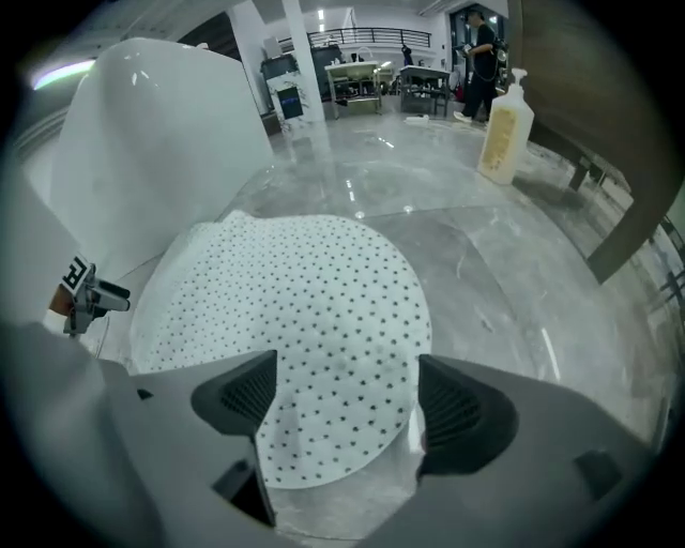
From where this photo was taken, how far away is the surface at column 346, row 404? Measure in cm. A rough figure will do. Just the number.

12

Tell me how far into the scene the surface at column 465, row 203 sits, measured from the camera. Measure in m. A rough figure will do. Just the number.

0.26

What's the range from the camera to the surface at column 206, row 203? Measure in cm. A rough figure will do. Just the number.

34

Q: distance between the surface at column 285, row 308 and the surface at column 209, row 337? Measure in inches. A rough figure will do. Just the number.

5

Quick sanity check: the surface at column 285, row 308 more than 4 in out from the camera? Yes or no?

Yes

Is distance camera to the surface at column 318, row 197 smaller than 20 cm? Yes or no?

No

